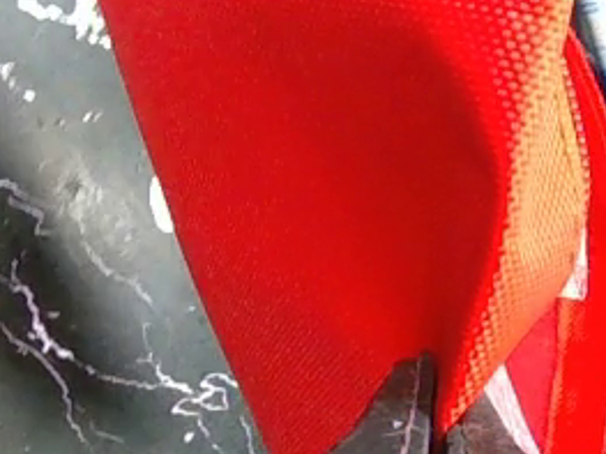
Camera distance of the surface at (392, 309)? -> The surface at (392, 309) appears at a camera distance of 13.4 centimetres.
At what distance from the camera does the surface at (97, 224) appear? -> The camera is separated from the surface at (97, 224) by 29.1 centimetres.
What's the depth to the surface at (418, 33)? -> Relative to the camera, the surface at (418, 33) sits at a depth of 10.9 centimetres.
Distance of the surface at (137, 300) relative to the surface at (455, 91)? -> Between the surface at (455, 91) and the surface at (137, 300), the distance is 20.9 centimetres.
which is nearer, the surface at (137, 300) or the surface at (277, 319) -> Of the surface at (137, 300) and the surface at (277, 319), the shallower in depth is the surface at (277, 319).
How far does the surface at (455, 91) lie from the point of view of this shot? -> Looking through the camera, the surface at (455, 91) is about 10.8 centimetres away.
